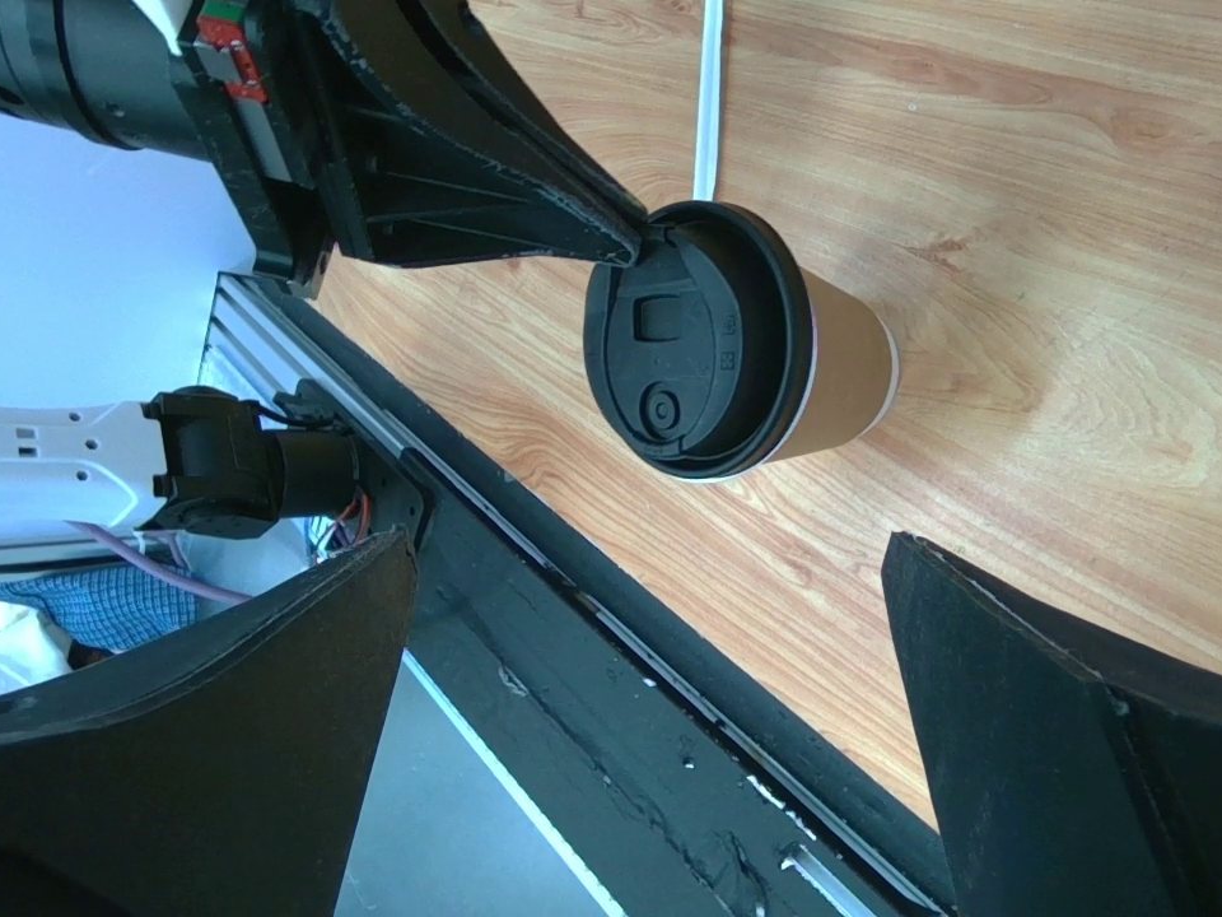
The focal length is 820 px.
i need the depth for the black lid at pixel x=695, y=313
24.9 cm
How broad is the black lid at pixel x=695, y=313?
7.6 cm
